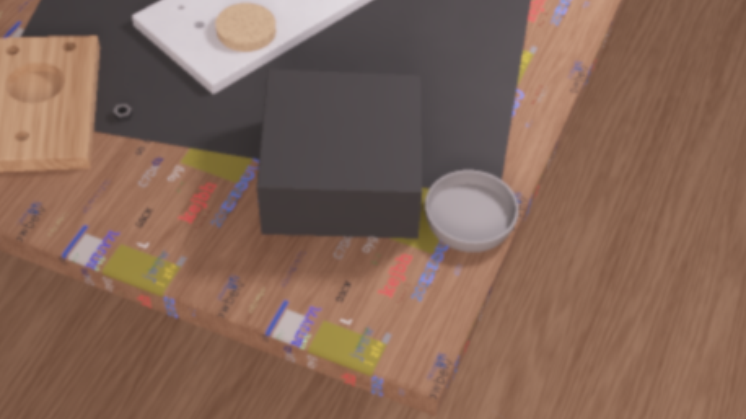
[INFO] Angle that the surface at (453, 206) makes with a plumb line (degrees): 90°
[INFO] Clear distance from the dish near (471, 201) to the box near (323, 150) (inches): 0.2 inches
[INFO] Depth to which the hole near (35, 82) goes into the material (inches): 0.4 inches
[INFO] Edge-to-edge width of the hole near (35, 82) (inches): 1.8 inches
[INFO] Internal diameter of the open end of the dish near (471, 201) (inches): 2.8 inches
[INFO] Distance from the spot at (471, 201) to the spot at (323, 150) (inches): 5.1 inches
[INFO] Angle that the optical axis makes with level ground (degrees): 51°
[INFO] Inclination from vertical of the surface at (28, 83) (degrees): 89°
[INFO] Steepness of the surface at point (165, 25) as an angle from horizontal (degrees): 0°
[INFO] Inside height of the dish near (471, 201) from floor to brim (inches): 0.5 inches
